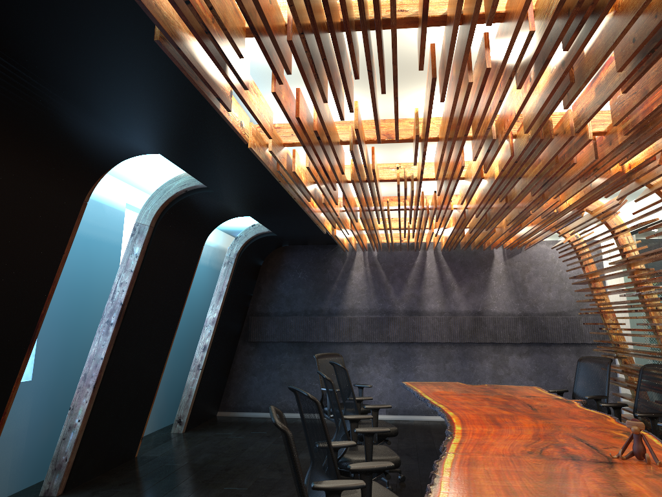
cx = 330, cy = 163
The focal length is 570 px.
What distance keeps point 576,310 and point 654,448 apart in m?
6.55

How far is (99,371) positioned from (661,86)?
5604 millimetres

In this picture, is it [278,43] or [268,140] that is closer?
[278,43]

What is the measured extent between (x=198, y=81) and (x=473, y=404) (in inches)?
183

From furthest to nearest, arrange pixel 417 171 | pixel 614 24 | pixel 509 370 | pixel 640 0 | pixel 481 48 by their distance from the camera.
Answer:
pixel 509 370 → pixel 417 171 → pixel 481 48 → pixel 614 24 → pixel 640 0

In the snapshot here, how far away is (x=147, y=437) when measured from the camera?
27.5 feet

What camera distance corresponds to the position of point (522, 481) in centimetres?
307

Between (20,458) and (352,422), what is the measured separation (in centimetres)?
343

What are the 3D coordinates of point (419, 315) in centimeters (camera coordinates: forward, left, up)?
(1030, -162, -276)

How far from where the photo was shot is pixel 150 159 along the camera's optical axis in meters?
6.95

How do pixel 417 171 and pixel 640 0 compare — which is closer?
pixel 640 0

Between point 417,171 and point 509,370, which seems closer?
point 417,171

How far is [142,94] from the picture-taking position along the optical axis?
361 cm

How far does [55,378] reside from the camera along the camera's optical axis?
6354mm

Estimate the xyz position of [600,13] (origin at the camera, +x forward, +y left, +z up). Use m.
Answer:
(2.44, -1.16, 0.65)

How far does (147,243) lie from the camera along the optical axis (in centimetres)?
619

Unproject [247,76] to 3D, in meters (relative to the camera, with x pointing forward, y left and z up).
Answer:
(3.19, 0.47, 0.49)

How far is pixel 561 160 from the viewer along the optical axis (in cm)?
479

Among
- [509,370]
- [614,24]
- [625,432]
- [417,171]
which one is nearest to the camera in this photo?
[614,24]

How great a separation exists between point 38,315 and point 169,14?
319cm

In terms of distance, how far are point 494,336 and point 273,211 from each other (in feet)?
16.7

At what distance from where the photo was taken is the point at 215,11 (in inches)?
95.4

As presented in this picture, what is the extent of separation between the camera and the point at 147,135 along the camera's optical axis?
4400 mm
